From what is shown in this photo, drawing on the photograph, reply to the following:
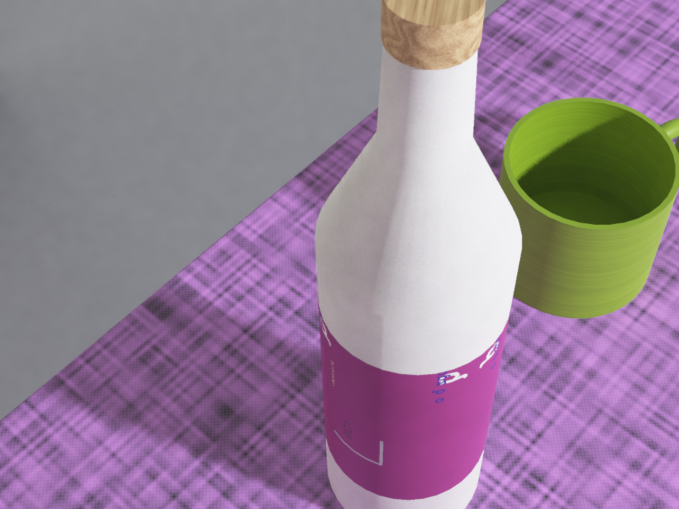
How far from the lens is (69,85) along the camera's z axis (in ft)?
6.376

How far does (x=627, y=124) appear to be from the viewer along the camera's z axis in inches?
23.93

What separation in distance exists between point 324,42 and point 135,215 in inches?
19.03

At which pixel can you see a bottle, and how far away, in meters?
(415,276), 0.386 meters

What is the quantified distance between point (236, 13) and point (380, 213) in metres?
1.732

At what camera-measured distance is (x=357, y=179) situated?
0.387 m

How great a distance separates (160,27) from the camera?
2.027 metres

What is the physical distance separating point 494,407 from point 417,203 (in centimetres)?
23.9

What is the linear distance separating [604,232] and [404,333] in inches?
7.53

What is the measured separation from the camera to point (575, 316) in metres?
0.615

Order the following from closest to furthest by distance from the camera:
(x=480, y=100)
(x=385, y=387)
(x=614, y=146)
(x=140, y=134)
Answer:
(x=385, y=387) → (x=614, y=146) → (x=480, y=100) → (x=140, y=134)

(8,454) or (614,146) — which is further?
(614,146)

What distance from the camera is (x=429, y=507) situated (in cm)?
52.2

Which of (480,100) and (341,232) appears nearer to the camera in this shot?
(341,232)

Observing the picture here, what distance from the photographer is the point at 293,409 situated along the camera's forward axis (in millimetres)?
586

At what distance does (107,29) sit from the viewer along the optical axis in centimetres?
202.6

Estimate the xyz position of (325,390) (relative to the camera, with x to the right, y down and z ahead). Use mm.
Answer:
(-6, 59, 489)

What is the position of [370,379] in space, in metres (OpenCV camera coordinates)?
(0.012, 0.048, 0.435)
